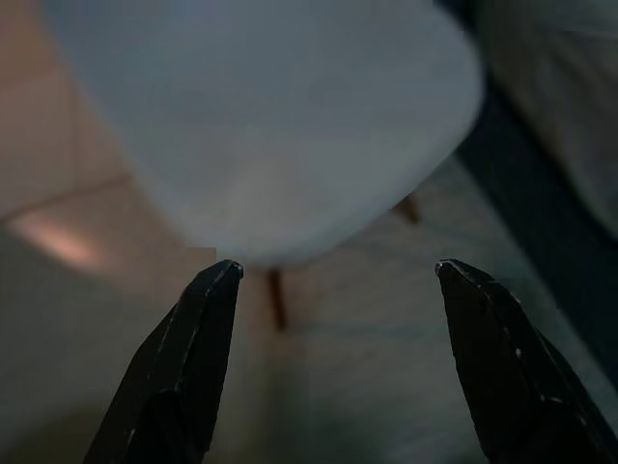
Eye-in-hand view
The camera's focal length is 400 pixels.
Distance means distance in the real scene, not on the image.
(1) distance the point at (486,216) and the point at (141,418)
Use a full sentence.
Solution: The segment joining the point at (486,216) and the point at (141,418) has a length of 936 mm.
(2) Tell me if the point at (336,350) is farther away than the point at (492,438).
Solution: Yes
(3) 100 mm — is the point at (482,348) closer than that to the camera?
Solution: Yes
